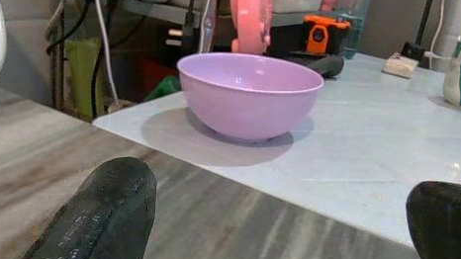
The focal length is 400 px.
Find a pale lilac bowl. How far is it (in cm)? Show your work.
Pixel: (248, 97)
Edge pixels: (183, 89), (313, 105)
Size in pixels = √((313 − 183)² + (105 − 89)²) = 131 px
True size ≈ 12.3 cm
Distance from the camera = focal length × true size ÷ size in pixels = 400 × 12.3 ÷ 131 = 37.6 cm
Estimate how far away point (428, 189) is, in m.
0.10
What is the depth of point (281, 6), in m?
0.73
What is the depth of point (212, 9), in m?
0.53
